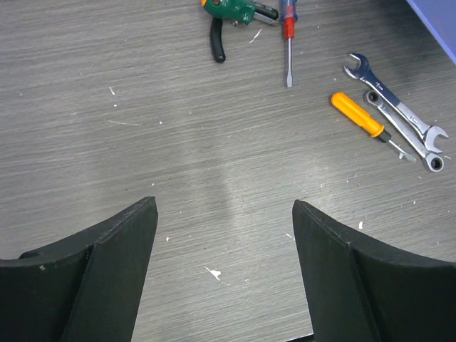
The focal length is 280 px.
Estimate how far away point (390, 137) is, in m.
0.344
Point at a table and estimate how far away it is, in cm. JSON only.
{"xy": [178, 142], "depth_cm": 33.1}
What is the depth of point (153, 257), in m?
0.322
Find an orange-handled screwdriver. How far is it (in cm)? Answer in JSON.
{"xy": [356, 114], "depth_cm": 34.0}
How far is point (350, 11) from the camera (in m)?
0.361
